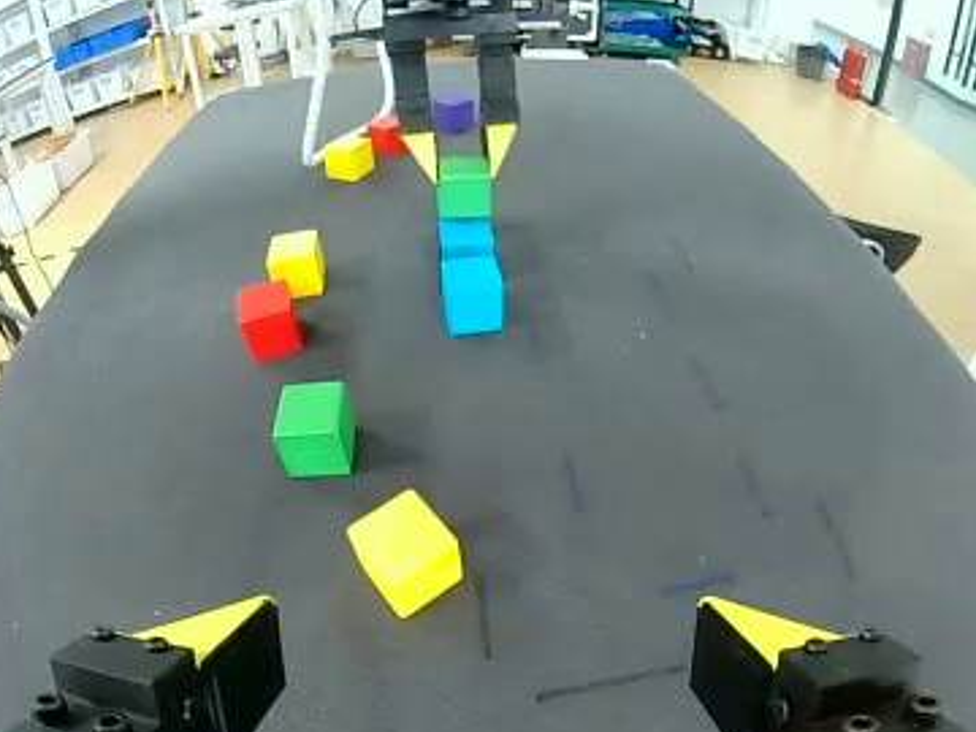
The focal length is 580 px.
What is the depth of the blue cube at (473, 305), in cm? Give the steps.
Actual size ≈ 4.2 cm
Endpoints: (473, 258), (473, 334)
Apparent size = 334 - 258 = 76 px
Depth = focal length × actual size / apparent size = 580 × 4.2 / 76 = 32.1 cm
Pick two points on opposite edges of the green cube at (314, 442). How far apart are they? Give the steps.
Actual size ≈ 4.1 cm
Endpoints: (314, 383), (314, 475)
Apparent size = 475 - 383 = 92 px
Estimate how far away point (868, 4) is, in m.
2.93
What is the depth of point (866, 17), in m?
3.03
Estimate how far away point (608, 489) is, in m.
0.24
